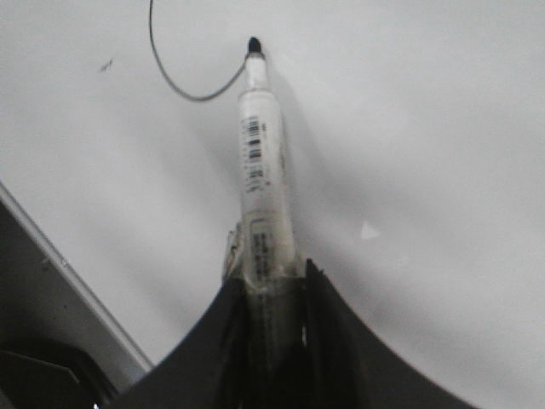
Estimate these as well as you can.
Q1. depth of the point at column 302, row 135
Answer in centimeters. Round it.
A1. ~15 centimeters

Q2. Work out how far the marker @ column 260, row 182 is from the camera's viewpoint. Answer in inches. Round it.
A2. ~5 inches

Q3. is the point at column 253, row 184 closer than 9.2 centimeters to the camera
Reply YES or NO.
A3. NO

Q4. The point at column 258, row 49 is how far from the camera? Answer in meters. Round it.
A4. ~0.15 meters

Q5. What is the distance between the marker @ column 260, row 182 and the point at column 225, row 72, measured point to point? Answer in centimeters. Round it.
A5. ~6 centimeters

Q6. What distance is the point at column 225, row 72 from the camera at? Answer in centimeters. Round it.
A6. ~16 centimeters

